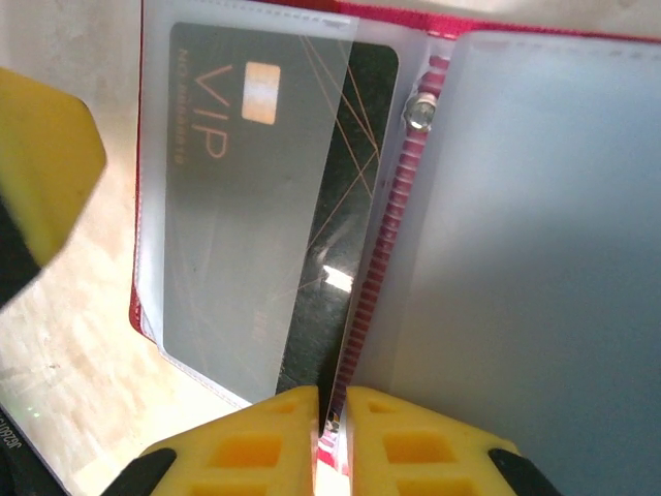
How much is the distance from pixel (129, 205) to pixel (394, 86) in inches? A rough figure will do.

4 inches

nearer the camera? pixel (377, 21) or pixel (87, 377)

Pixel (377, 21)

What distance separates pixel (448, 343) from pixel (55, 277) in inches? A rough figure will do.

7 inches

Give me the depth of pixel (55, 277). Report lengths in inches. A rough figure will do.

7 inches

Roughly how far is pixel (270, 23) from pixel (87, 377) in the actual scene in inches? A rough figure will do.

7 inches

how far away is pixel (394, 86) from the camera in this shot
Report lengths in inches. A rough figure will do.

3 inches

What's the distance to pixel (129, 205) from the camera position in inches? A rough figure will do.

5 inches

